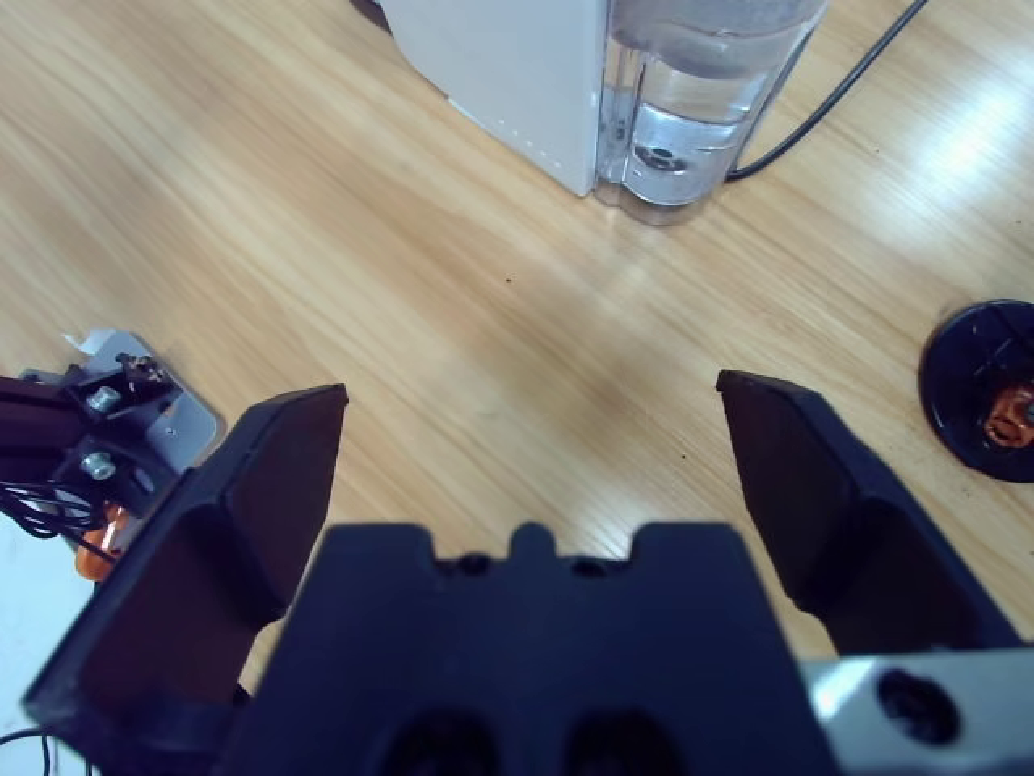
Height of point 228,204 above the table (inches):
0.0
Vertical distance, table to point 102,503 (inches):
1.1
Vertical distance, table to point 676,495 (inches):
0.0
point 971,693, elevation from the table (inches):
10.0
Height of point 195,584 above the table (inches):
9.2
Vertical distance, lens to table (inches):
11.9
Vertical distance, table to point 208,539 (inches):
9.2
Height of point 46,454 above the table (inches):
2.4
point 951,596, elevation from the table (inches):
9.3
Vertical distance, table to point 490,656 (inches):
10.0
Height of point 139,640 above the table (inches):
9.6
